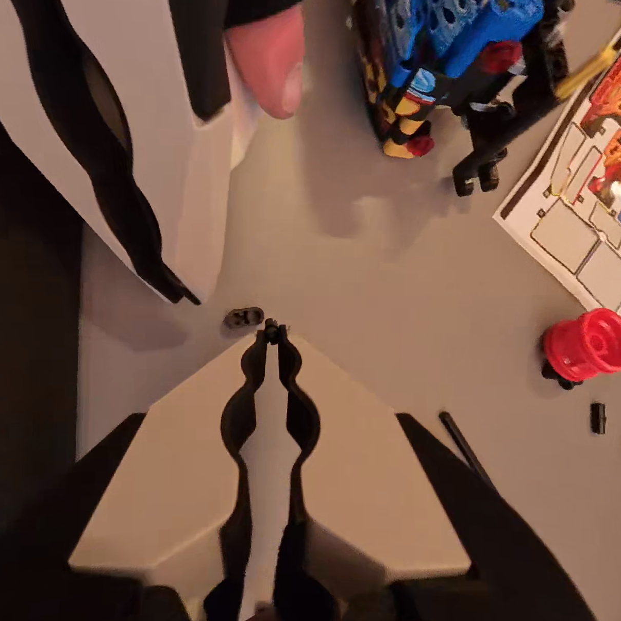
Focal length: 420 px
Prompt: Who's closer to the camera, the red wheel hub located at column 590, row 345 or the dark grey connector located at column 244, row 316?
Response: The dark grey connector.

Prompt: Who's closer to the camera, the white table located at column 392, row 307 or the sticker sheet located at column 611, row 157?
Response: The white table.

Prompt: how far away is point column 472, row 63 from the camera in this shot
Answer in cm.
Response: 15.5 centimeters.

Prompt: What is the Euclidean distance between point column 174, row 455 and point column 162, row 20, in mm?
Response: 84 millimeters.

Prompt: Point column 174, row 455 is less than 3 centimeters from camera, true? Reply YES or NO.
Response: NO.

